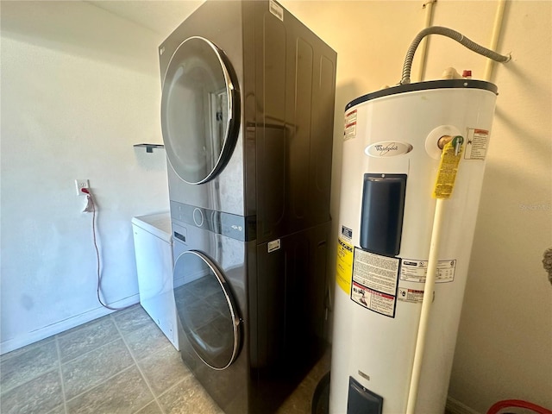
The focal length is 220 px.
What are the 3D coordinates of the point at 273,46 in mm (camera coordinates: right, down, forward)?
(-8, -596, 799)

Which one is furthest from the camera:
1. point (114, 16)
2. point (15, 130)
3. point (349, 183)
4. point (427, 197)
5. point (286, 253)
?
point (114, 16)

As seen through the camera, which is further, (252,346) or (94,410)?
(94,410)

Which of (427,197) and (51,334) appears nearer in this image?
(427,197)

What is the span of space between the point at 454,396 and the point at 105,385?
190cm

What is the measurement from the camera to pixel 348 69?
4.13 feet

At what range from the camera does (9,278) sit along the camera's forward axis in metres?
1.45

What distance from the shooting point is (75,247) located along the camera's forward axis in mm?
1674

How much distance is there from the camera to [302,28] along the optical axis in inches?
36.5

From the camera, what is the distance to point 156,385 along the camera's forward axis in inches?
49.1

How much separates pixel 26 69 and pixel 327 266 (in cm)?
233

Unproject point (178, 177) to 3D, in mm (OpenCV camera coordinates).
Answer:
(-476, -146, 1058)

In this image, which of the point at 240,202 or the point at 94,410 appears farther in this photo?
the point at 94,410

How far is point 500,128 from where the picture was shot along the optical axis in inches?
33.7

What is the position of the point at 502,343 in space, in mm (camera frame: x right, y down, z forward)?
(989, 597, 941)

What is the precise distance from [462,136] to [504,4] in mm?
705

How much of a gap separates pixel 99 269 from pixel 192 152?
1.59 metres

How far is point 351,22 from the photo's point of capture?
3.95 feet

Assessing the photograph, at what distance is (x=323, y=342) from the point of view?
145 cm

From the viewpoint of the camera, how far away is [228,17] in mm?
731

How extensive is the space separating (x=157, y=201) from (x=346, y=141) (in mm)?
1923

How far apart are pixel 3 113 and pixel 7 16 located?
1.93ft

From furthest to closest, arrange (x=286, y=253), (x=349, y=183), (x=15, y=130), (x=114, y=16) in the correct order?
(x=114, y=16)
(x=15, y=130)
(x=286, y=253)
(x=349, y=183)
